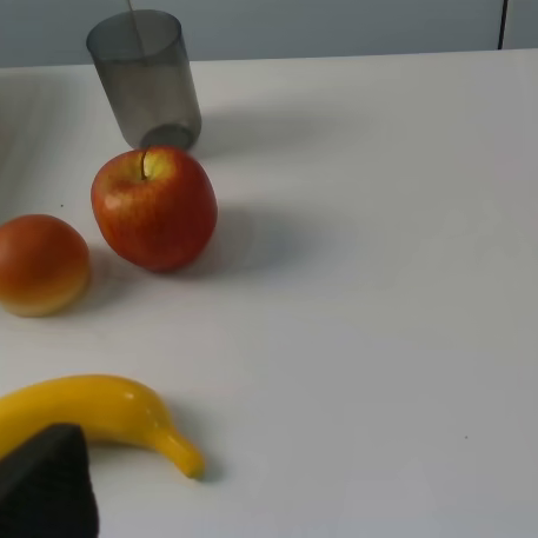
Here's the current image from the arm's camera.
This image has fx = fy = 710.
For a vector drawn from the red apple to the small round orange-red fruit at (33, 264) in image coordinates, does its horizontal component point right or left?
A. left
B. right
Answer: A. left
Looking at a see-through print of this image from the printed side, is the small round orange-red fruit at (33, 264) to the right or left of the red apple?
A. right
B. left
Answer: B. left
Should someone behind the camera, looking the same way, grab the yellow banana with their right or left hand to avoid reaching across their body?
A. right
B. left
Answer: B. left
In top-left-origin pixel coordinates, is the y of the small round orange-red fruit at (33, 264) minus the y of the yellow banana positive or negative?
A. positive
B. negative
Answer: B. negative
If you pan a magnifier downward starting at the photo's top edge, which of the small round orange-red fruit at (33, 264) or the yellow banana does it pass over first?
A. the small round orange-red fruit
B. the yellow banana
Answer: A. the small round orange-red fruit
